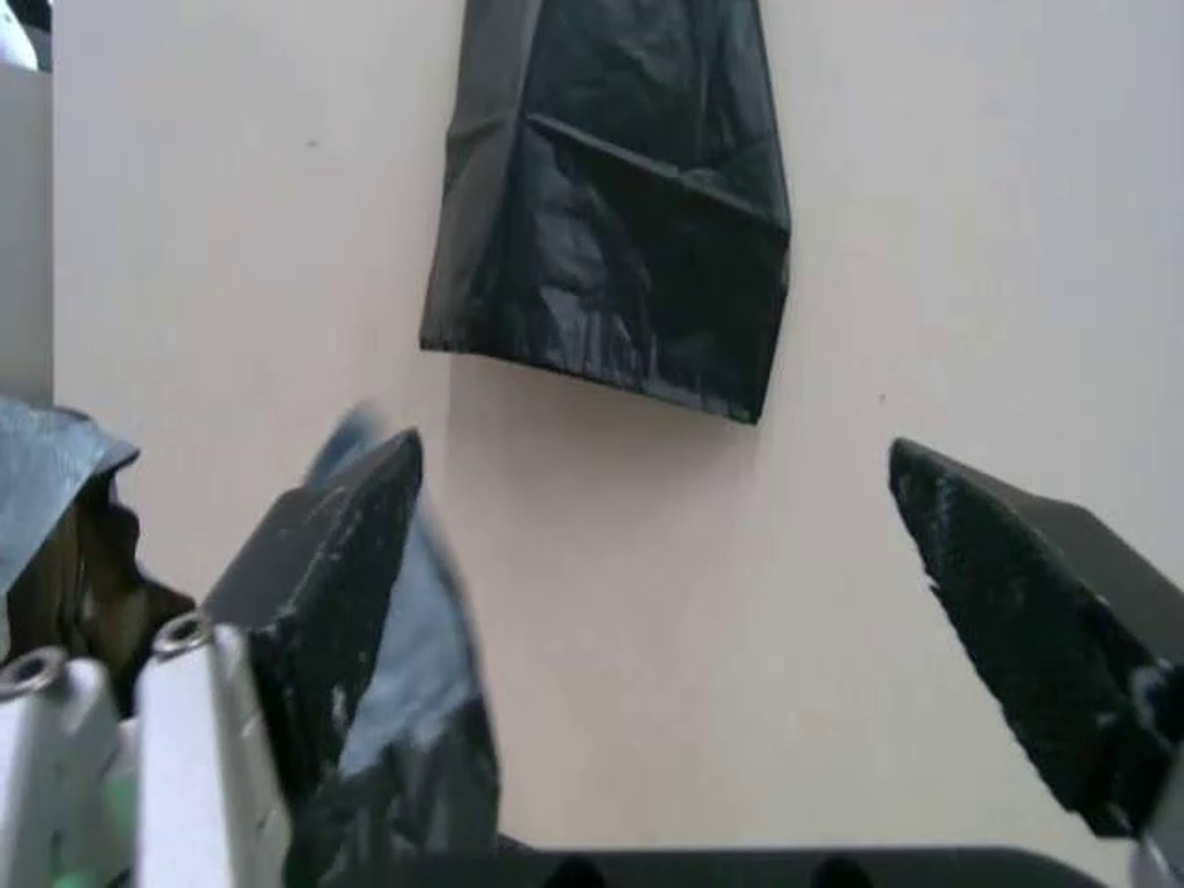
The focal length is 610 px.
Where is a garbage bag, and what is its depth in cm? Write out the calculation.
Position in the image: (615, 241)
Edges: (445, 168), (788, 217)
Apparent size = √((788 - 445)² + (217 - 168)²) = 346 px
Actual size ≈ 24.7 cm
Depth = focal length · actual size / apparent size = 610 · 24.7 / 346 = 43.5 cm
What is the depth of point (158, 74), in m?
0.550
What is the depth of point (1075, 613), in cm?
8.0
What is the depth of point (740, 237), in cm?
42.4
